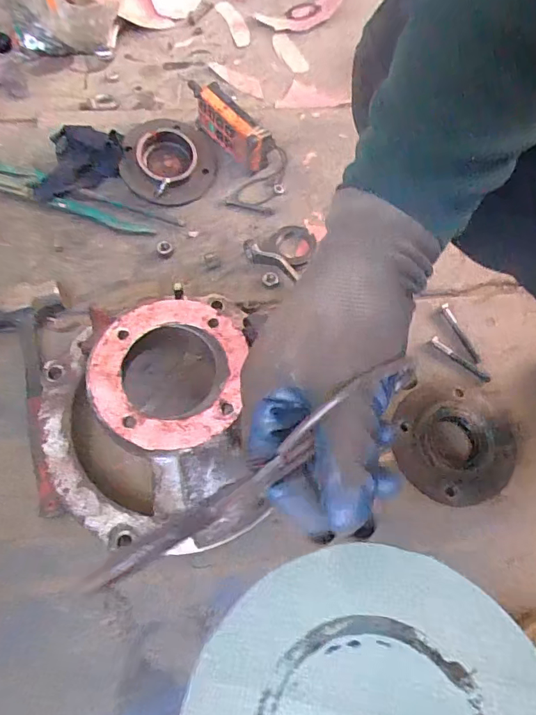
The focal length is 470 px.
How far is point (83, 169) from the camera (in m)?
0.744
